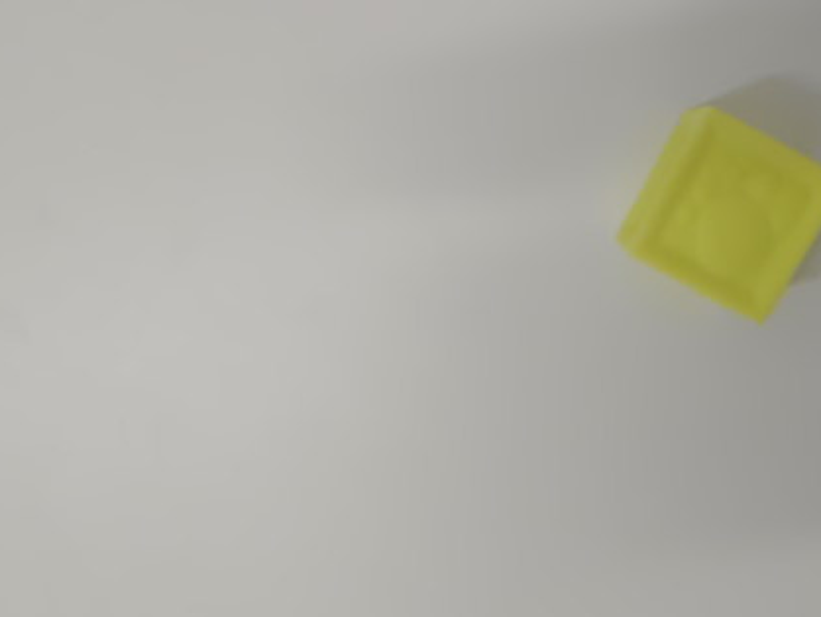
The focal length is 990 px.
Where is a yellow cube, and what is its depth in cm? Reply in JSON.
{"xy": [733, 209], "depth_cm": 33.5}
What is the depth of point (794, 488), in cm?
41.5
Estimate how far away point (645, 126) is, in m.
0.378
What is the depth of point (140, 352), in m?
0.402
